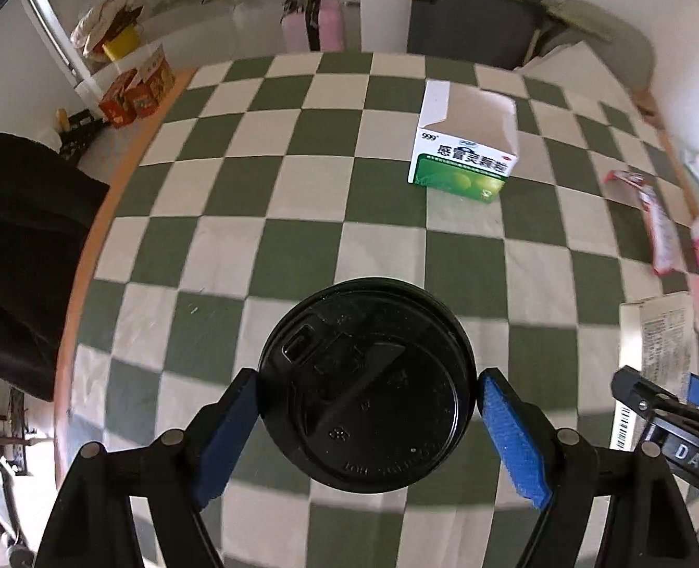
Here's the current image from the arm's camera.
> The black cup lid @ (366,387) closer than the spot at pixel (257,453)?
yes
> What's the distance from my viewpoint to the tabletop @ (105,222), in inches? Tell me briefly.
The estimated depth of the tabletop @ (105,222) from the camera is 12.3 in.
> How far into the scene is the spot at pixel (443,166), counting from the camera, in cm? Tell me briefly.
Along the camera's viewing axis, the spot at pixel (443,166) is 26.4 cm out.
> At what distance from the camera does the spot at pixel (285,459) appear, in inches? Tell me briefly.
The distance between the lens and the spot at pixel (285,459) is 8.7 in.
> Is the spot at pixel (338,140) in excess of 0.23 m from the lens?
yes
